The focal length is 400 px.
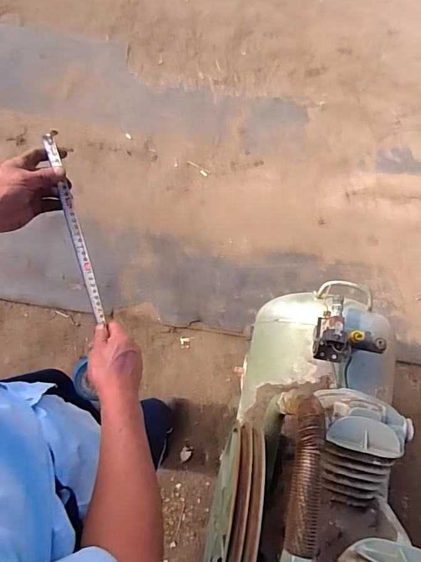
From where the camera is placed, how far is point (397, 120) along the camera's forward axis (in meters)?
1.750

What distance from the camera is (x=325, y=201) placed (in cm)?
163.0

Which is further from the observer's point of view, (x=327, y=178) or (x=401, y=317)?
(x=327, y=178)

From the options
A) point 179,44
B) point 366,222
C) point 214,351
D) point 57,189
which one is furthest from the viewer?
point 179,44

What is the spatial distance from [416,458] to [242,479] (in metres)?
1.094

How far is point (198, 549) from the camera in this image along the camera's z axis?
1.269m

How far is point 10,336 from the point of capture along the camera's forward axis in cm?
142.4

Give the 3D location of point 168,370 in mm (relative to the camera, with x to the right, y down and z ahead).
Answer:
(-151, 324, 1443)

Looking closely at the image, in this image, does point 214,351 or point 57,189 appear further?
point 214,351

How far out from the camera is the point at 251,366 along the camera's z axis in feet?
3.518

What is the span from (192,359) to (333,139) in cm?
110.4

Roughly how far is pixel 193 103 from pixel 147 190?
1.520 ft

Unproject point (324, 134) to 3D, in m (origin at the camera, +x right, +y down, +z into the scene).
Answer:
(0.490, -0.630, 1.716)

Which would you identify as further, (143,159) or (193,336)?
(143,159)

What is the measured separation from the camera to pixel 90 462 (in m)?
0.546

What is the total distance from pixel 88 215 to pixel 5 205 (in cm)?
106.9

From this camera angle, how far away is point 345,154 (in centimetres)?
169.5

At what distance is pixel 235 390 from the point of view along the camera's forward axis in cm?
142.4

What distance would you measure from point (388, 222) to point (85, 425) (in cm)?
141.9

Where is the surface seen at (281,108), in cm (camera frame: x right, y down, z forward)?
(31.2, -75.4, 174.7)

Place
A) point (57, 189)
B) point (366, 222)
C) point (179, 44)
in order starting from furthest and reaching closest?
point (179, 44), point (366, 222), point (57, 189)

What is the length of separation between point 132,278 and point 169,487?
743mm

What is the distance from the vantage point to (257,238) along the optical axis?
5.225ft
